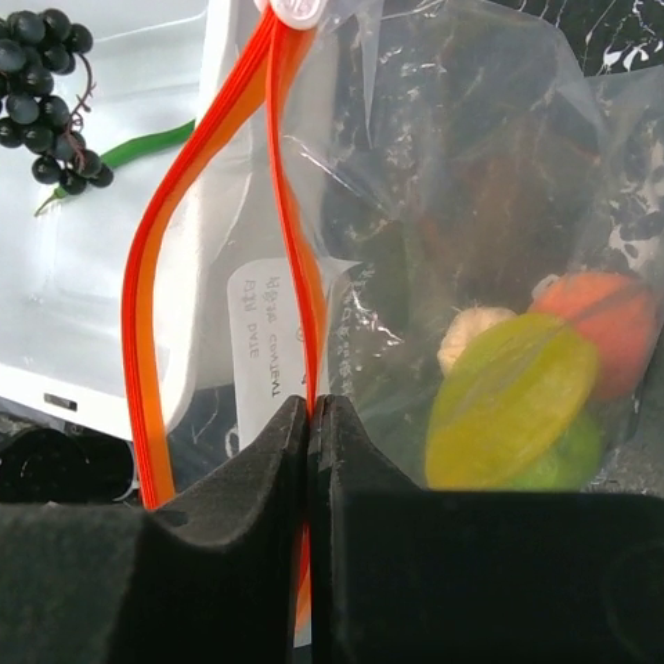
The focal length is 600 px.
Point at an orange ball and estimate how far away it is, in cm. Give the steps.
Pixel: (609, 311)
Endpoints: (572, 274), (641, 372)
Apparent size = sqrt((641 - 572)^2 + (372 - 274)^2) = 120 px
Actual size: about 6.5 cm
Depth = focal length * actual size / apparent size = 600 * 6.5 / 120 = 32.5 cm
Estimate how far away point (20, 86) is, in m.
0.35
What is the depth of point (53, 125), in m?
0.38
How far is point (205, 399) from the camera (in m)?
0.50
